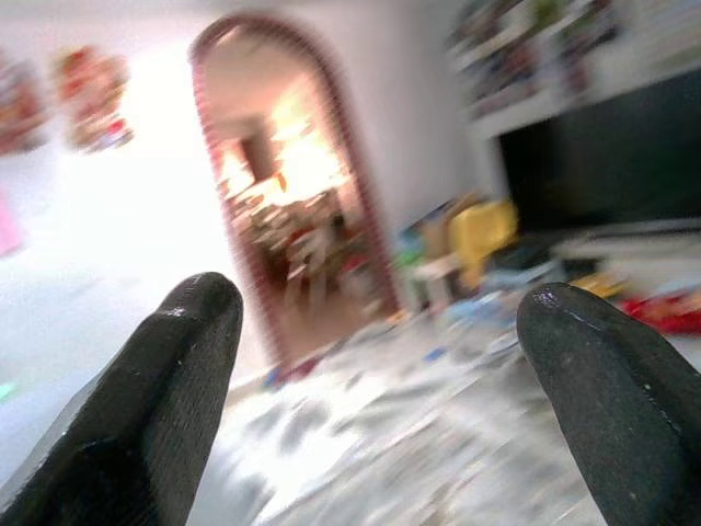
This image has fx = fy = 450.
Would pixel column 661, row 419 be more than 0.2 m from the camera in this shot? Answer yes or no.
no
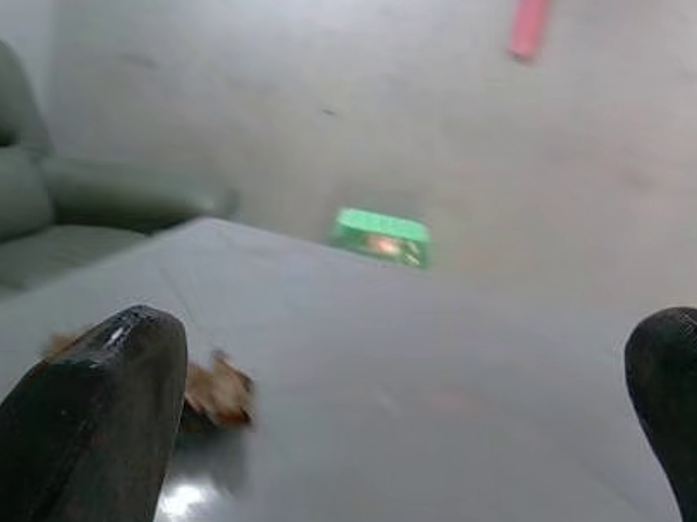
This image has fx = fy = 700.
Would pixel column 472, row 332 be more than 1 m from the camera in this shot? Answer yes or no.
no
